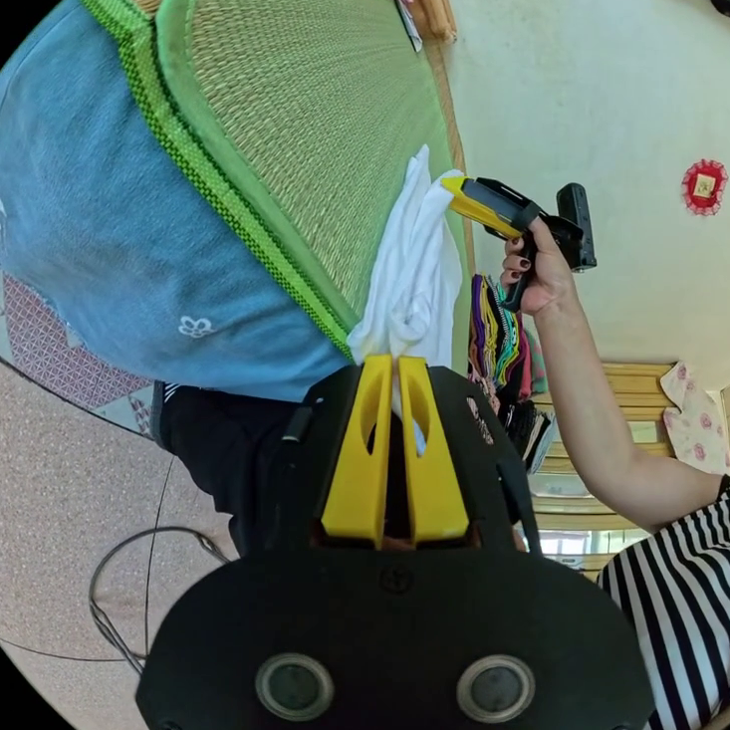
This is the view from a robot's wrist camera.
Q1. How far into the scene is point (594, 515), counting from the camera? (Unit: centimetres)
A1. Roughly 157.1 cm

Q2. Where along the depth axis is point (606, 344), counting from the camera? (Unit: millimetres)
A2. Roughly 1850 mm

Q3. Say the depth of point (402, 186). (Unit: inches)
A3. Roughly 14.3 in

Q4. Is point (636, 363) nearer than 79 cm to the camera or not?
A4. No

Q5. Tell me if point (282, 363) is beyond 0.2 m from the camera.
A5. Yes

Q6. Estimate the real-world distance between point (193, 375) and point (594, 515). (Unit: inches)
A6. Roughly 105.2 in

